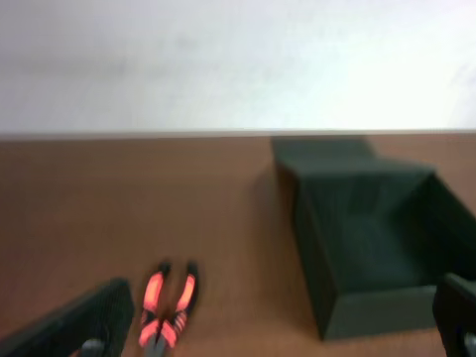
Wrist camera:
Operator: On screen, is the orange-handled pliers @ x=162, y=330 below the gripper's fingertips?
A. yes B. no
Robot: A
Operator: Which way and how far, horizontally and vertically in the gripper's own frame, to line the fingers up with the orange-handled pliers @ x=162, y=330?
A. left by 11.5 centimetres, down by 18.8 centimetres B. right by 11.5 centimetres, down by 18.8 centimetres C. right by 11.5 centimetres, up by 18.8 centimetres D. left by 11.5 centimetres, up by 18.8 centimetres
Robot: A
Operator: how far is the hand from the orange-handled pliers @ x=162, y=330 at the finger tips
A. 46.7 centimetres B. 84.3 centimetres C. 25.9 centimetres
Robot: C
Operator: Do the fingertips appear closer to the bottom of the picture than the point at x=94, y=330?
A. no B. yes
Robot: A
